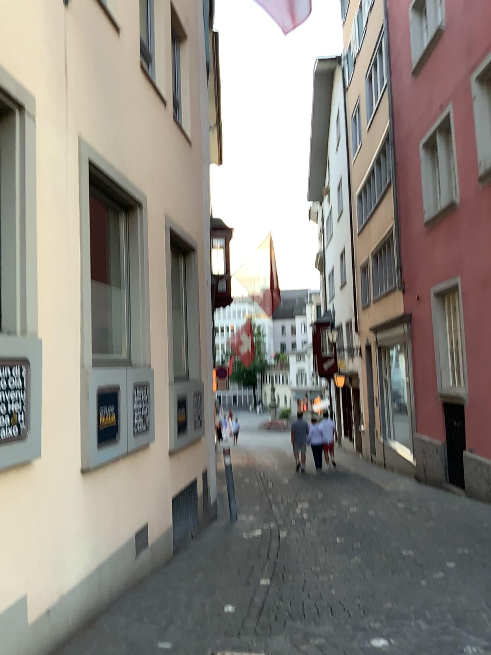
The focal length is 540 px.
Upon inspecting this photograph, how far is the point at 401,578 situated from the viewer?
4328mm

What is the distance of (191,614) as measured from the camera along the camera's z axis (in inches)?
155

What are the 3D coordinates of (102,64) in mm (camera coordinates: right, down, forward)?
(-1213, -2187, 4621)

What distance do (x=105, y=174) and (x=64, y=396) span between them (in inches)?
77.4

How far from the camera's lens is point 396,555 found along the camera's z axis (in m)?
4.82

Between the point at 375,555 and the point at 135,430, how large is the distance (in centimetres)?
244

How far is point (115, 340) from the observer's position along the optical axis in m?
4.76

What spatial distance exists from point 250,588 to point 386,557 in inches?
50.0

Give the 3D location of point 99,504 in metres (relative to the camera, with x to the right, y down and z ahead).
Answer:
(-1.09, 1.38, 4.08)

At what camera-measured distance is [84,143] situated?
409cm

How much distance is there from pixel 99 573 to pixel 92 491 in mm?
643

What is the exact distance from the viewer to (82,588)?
12.3 ft

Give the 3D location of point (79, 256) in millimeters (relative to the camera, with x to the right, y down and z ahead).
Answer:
(-1177, -460, 3859)

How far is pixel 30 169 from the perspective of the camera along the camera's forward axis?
3277 millimetres

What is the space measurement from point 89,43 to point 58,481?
336cm

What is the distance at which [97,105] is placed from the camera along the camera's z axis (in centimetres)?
443

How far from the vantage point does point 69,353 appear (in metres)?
3.67
